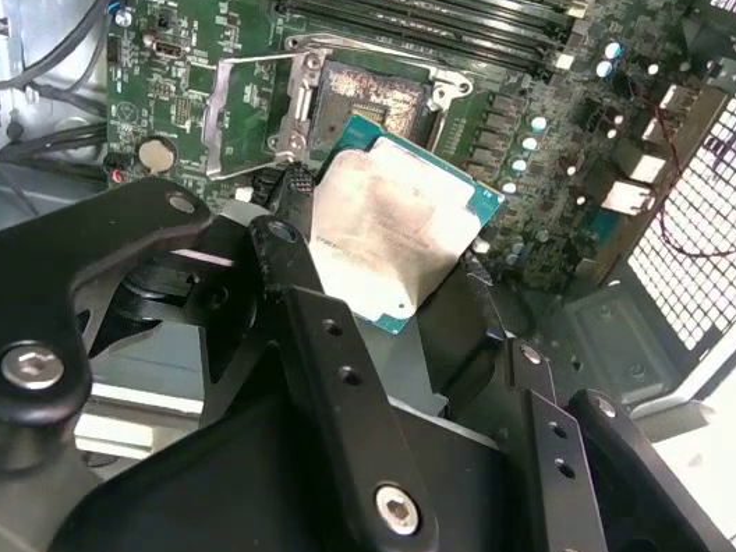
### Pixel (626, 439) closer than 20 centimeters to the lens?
Yes.

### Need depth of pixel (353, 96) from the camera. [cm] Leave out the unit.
29.9

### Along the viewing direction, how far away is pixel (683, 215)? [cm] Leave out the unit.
28.7

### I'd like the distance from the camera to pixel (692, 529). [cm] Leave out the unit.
8.8

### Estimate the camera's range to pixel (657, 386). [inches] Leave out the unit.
10.3

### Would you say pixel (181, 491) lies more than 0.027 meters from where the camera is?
Yes.

